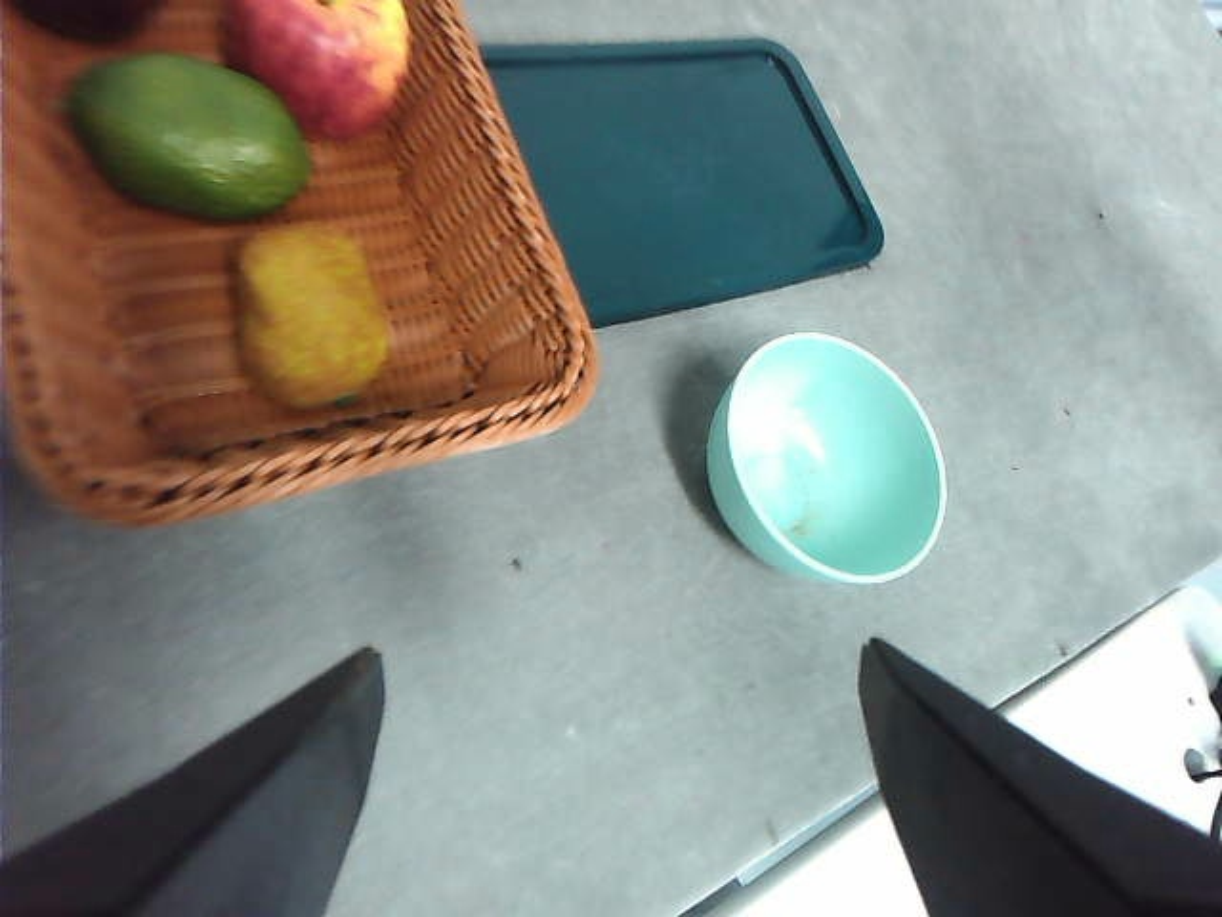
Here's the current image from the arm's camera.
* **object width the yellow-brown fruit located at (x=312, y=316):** 50 millimeters
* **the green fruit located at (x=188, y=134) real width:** 56 millimeters
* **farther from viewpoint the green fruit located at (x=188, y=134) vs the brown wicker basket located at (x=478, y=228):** the brown wicker basket
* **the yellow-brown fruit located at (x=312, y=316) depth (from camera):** 310 millimeters
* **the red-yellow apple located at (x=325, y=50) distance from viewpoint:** 334 millimeters
